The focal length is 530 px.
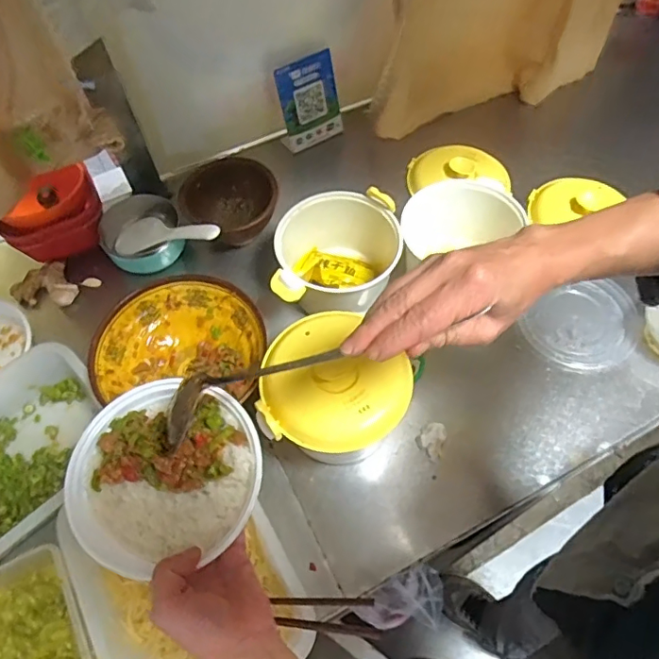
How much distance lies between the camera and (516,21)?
0.972m

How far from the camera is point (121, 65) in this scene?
0.795 m

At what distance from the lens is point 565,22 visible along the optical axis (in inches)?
39.74

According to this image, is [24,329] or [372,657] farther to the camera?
[372,657]

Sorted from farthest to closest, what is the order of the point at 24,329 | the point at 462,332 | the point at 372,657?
1. the point at 372,657
2. the point at 24,329
3. the point at 462,332

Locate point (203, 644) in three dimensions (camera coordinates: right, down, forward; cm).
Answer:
(-9.1, 22.7, 38.0)

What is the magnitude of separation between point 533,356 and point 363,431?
322 millimetres

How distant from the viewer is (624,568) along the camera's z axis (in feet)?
1.159

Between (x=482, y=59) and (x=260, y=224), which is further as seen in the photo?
(x=482, y=59)

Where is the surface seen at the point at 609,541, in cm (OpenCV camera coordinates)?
(19.6, 14.8, 36.9)

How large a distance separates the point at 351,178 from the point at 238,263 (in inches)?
12.48

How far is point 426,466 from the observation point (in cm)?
68.3

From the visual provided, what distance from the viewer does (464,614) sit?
1189 millimetres

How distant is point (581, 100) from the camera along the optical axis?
1044 millimetres

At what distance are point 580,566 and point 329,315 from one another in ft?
1.216

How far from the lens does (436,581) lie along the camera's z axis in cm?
80.4

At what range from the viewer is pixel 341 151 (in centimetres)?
100.2

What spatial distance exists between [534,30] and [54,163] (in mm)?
883

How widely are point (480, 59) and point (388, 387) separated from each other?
0.770 metres

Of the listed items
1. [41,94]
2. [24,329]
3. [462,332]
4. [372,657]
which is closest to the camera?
[462,332]

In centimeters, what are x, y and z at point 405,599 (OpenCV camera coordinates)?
(11.5, 41.0, 79.9)

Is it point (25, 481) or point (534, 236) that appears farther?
point (25, 481)

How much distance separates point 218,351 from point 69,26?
17.35 inches
